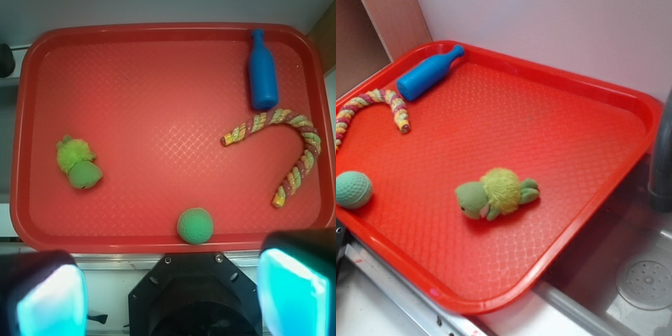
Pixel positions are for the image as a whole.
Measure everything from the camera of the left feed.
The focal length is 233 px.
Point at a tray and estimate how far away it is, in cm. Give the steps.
Position in the image: (171, 243)
Opposite edges: (14, 141), (331, 134)
Apparent span = √((331 - 14)² + (141 - 134)²) = 317 px
Physical span ≈ 40.3 cm
Depth = focal length × physical span / apparent span = 233 × 40.3 / 317 = 29.6 cm
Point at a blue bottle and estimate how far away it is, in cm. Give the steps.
Position in the image: (263, 70)
Opposite edges: (248, 71), (275, 68)
Apparent span = √((275 - 248)² + (71 - 68)²) = 27 px
Physical span ≈ 3.3 cm
Depth = focal length × physical span / apparent span = 233 × 3.3 / 27 = 28.5 cm
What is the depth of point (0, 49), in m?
0.289
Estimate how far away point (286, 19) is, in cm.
30.0
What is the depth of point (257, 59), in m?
0.288
